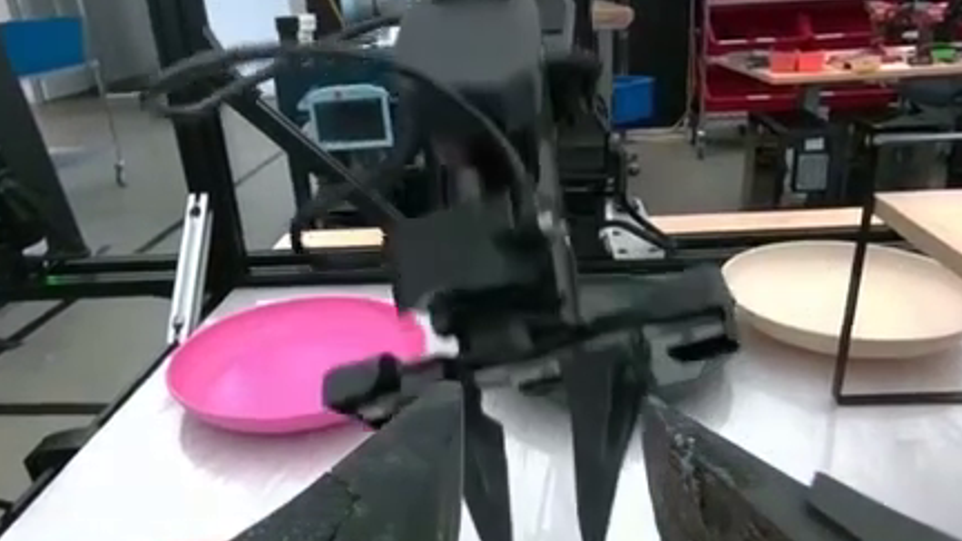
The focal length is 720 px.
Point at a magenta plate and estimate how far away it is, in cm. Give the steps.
Position in the image: (250, 366)
Edge pixels: (167, 380), (424, 351)
Size in pixels = sqrt((424 - 167)^2 + (380 - 351)^2) = 259 px
True size ≈ 18.2 cm
Depth = focal length * true size / size in pixels = 720 * 18.2 / 259 = 50.6 cm
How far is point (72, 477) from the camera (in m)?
0.442
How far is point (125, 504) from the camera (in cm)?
41.9
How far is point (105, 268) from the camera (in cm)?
73.8
